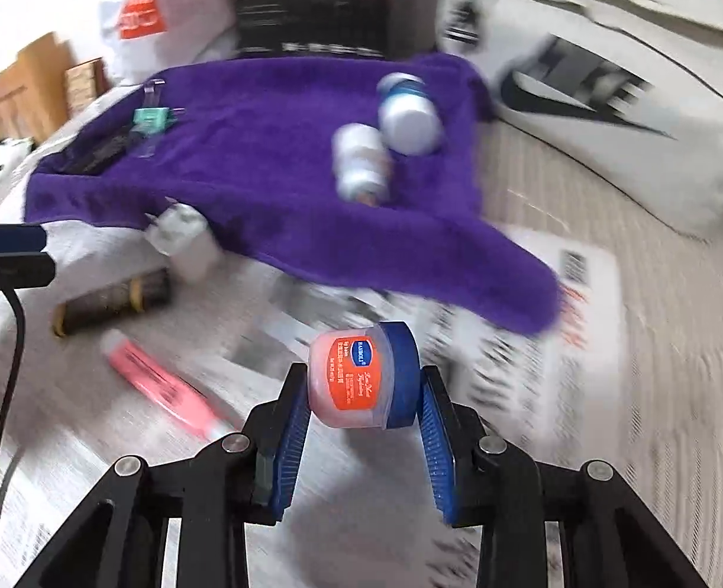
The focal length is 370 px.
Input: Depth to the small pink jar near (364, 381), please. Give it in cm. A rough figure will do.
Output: 11 cm, roughly.
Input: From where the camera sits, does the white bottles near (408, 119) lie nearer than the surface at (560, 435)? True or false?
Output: false
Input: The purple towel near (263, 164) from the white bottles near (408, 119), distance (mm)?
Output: Somewhere around 101 mm.
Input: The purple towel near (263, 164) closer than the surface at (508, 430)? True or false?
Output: false
